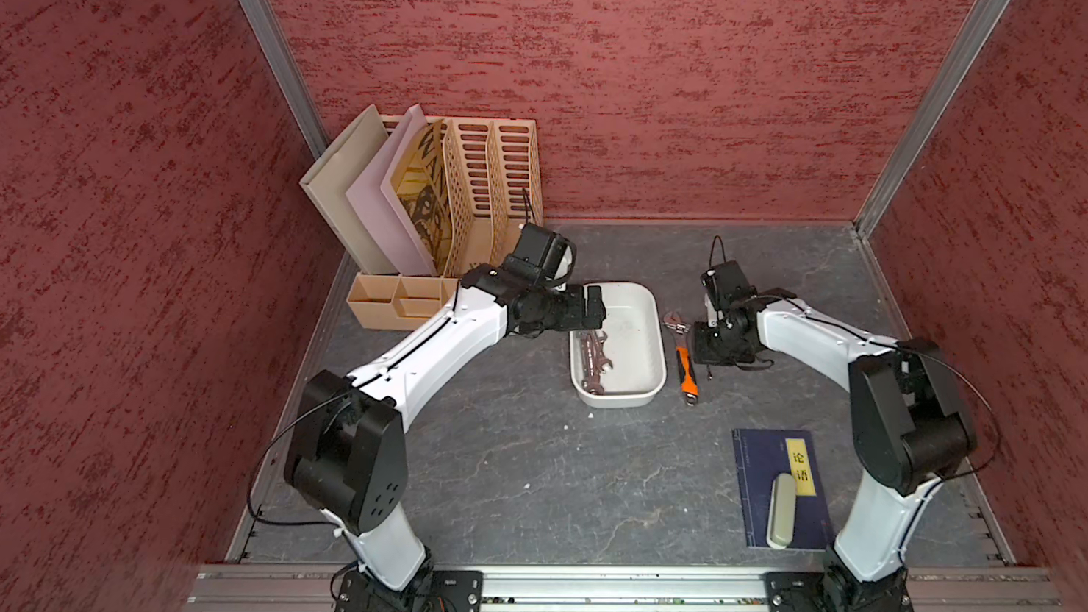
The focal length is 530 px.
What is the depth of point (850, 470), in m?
0.881
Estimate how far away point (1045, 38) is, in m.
0.787
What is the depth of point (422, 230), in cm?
98.9
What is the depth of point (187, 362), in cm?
74.4
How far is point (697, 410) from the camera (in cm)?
94.4
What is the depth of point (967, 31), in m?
0.899
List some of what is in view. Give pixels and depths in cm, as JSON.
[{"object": "orange handled adjustable wrench", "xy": [689, 388], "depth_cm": 96.1}, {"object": "grey-green folder board", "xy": [328, 185], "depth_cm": 89.0}, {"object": "dark blue notebook", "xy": [762, 456], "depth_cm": 88.8}, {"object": "lilac folder board", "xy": [370, 201], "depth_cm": 90.9}, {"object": "brown illustrated comic book", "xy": [426, 181], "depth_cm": 101.1}, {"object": "beige eraser case", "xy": [782, 524], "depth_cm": 79.6}]
